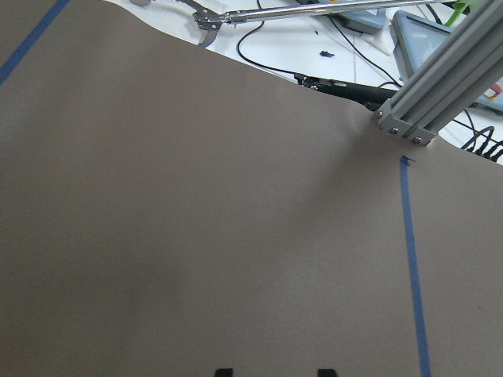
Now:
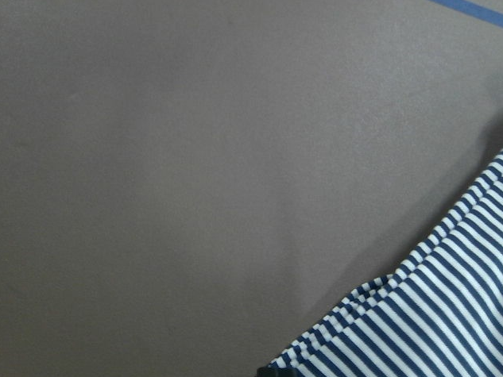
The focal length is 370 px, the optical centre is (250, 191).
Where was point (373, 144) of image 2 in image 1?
out of view
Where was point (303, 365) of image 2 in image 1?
out of view
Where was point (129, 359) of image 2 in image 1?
out of view
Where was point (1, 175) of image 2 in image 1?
out of view
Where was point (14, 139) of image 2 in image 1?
out of view
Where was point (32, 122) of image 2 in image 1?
out of view
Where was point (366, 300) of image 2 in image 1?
out of view
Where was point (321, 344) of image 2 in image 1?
out of view
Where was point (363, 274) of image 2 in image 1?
out of view
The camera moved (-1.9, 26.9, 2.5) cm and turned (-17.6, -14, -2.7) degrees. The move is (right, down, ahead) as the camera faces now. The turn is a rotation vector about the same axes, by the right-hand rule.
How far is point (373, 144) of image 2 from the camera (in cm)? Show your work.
In image 1: out of view, so can't triangulate
Estimated depth ≈ 19.9 cm
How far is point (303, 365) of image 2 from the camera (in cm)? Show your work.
In image 1: out of view, so can't triangulate
Estimated depth ≈ 15.8 cm
